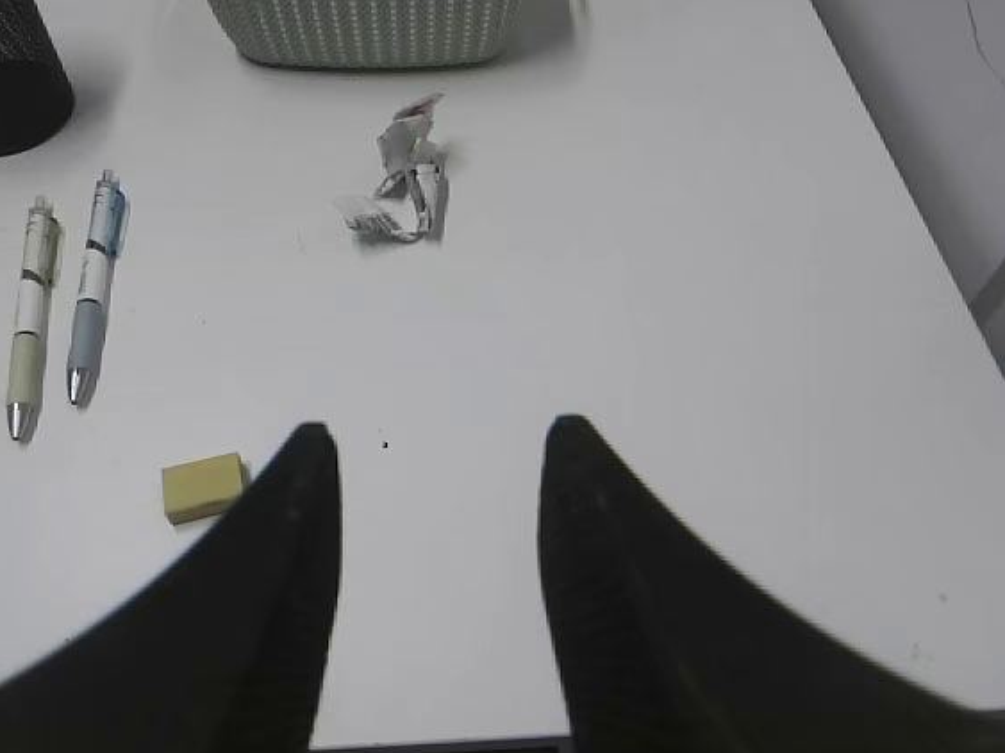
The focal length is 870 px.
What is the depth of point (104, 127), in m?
0.503
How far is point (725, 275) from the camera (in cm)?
43.3
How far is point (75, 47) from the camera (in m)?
0.548
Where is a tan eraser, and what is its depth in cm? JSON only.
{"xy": [202, 488], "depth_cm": 35.4}
